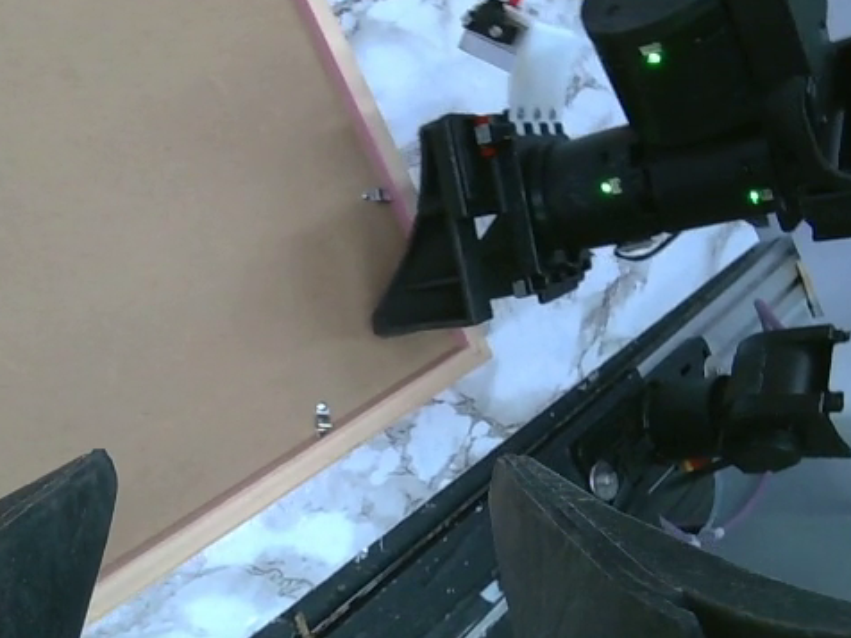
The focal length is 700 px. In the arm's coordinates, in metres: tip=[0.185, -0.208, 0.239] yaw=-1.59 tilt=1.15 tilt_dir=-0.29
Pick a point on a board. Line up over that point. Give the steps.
Board: pixel (67, 224)
Spot straight below the gripper: (87, 503)
Error right in the image ~ -0.020 m
Error up in the image ~ 0.139 m
Image right, in the arm's axes = (cos(yaw), sin(yaw)) = (cos(-1.59), sin(-1.59)) = (-0.019, -1.000)
Image up, in the arm's axes = (-sin(yaw), cos(yaw)) = (1.000, -0.019)
Move = error right * image right + error up * image up = -0.020 * (-0.019, -1.000) + 0.139 * (1.000, -0.019) = (0.139, 0.017) m
Goal = tip + move = (0.185, -0.208) + (0.139, 0.017) = (0.324, -0.191) m
Length of the move = sqrt(0.139**2 + 0.017**2) = 0.140 m
Lined up before the move (within 0.02 m)? 0.140 >= 0.02, so no
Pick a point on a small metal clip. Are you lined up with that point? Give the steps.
Small metal clip: pixel (324, 426)
Spot straight below the gripper: (87, 503)
Error right in the image ~ 0.132 m
Error up in the image ~ 0.047 m
Image right, in the arm's axes = (cos(yaw), sin(yaw)) = (cos(-1.59), sin(-1.59)) = (-0.019, -1.000)
Image up, in the arm's axes = (-sin(yaw), cos(yaw)) = (1.000, -0.019)
Move = error right * image right + error up * image up = 0.132 * (-0.019, -1.000) + 0.047 * (1.000, -0.019) = (0.044, -0.133) m
Goal = tip + move = (0.185, -0.208) + (0.044, -0.133) = (0.229, -0.341) m
Length of the move = sqrt(0.044**2 + (-0.133)**2) = 0.140 m
Lined up (within 0.02 m)? 0.140 >= 0.02, so no
